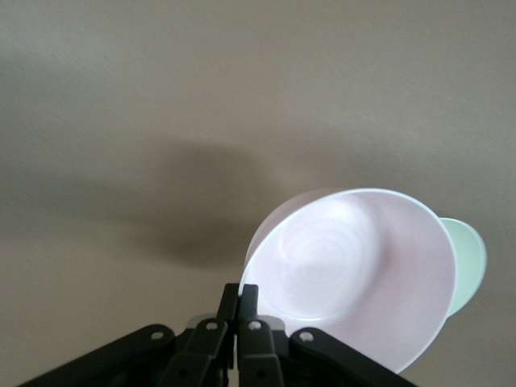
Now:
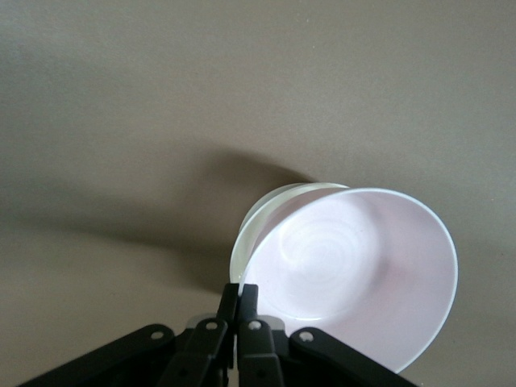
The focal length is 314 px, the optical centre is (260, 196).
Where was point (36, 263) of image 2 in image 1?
[220, 287]
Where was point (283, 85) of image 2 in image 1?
[393, 146]
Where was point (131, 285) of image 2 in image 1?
hidden
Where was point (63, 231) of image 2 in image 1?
[238, 264]
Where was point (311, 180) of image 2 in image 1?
hidden
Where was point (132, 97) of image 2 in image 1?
[288, 167]
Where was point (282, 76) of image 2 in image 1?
[392, 140]
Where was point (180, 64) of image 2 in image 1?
[321, 140]
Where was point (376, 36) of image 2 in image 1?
[462, 102]
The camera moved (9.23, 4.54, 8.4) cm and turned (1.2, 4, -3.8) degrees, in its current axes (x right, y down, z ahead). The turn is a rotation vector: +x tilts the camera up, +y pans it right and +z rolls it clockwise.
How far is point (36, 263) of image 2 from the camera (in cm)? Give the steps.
Match in image 1: (220, 287)
Lens distortion: small
With the camera's turn undone = (220, 287) rotated by (-1.2, -4, 3.8) degrees = (191, 292)
Disparity in x = 191 - 36 = 155 px
Pixels from centre = 191 - 260 = -69 px
Depth = (focal length · move right - pixels from centre · move ahead) / disparity = (314 · 9.23 - (-69) · 8.4) / 155 = (2898.22 - (-579.6)) / 155 = 3477.82 / 155 = 22.4 cm
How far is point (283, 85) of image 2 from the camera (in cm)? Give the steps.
Match in image 1: (393, 146)
Lens distortion: small
With the camera's turn undone = (393, 146) rotated by (-1.2, -4, 3.8) degrees = (370, 162)
Disparity in x = 370 - 283 = 87 px
Pixels from centre = 370 - 260 = 110 px
Depth = (focal length · move right - pixels from centre · move ahead) / disparity = (314 · 9.23 - 110 · 8.4) / 87 = (2898.22 - 924) / 87 = 1974.22 / 87 = 22.7 cm
